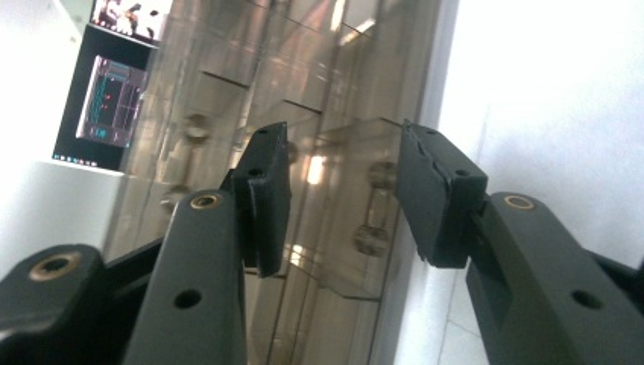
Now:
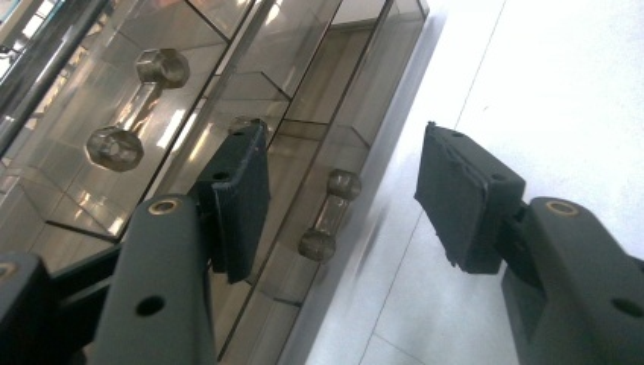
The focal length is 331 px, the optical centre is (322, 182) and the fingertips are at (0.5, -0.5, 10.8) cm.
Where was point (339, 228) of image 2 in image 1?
[388, 220]
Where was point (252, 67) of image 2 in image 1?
[276, 99]
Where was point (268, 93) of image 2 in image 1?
[296, 116]
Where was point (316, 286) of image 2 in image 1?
[392, 281]
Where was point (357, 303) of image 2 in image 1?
[429, 291]
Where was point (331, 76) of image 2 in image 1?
[364, 76]
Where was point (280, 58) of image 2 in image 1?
[299, 84]
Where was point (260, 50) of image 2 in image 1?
[278, 85]
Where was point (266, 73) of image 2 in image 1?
[289, 99]
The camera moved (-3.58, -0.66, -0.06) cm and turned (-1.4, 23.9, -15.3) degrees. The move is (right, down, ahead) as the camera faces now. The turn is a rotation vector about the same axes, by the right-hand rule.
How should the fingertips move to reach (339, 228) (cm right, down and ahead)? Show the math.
Same point in image 1: (388, 220)
Lens distortion: small
Corrected for the turn = (388, 220) rotated by (1.4, -23.9, 15.3) degrees = (238, 210)
Disparity in x = 238 - 339 = -101 px
Pixels from centre = 238 - 322 = -84 px
Depth = (focal length * move right - pixels from centre * move ahead) / disparity = (331 * (-3.58) - (-84) * (-0.06)) / (-101) = (-1184.98 - 5.04) / (-101) = -1190.02 / (-101) = 11.8 cm
Right of the camera = (x - centre x) * depth / focal length = (339 - 322) * 11.8 / 331 = 0.6 cm
Down from the camera = (y - centre y) * depth / focal length = (228 - 182) * 11.8 / 331 = 1.6 cm
From the fingertips = (right, down, depth) - fingertips = (0.6, 1.6, 11.8) - (0.5, -0.5, 10.8) = (0.1, 2.1, 1.0) cm
If I closed now, would that point be between the fingertips? no
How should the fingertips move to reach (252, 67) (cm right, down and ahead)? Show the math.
Same point in image 1: (276, 99)
Lens distortion: small
Corrected for the turn = (276, 99) rotated by (1.4, -23.9, 15.3) degrees = (149, 46)
Disparity in x = 149 - 252 = -103 px
Pixels from centre = 149 - 322 = -173 px
Depth = (focal length * move right - pixels from centre * move ahead) / disparity = (331 * (-3.58) - (-173) * (-0.06)) / (-103) = (-1184.98 - 10.38) / (-103) = -1195.36 / (-103) = 11.6 cm
Right of the camera = (x - centre x) * depth / focal length = (252 - 322) * 11.6 / 331 = -2.5 cm
Down from the camera = (y - centre y) * depth / focal length = (67 - 182) * 11.6 / 331 = -4.0 cm
From the fingertips = (right, down, depth) - fingertips = (-2.5, -4.0, 11.6) - (0.5, -0.5, 10.8) = (-3.0, -3.5, 0.8) cm
If I closed now, would that point be between the fingertips? no
